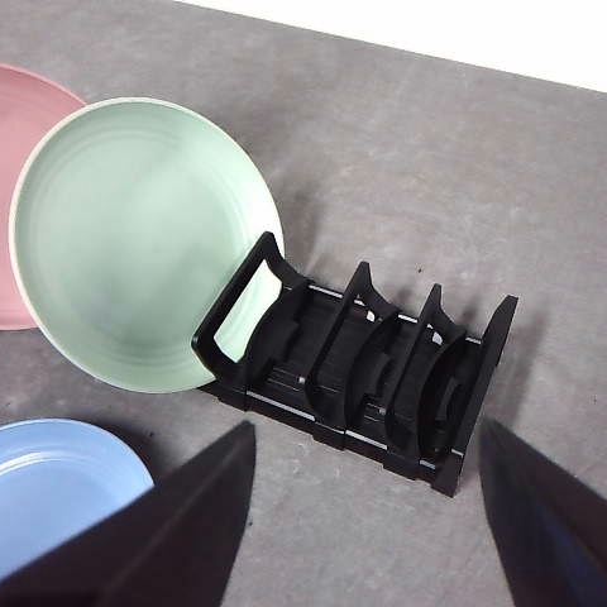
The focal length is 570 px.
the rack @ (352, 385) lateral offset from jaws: left: 0.9 centimetres
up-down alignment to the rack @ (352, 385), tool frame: down: 13.2 centimetres
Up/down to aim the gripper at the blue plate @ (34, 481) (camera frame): down
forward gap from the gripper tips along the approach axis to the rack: 25.6 centimetres
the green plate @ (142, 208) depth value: 40.9 centimetres
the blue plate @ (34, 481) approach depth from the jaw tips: 22.2 centimetres
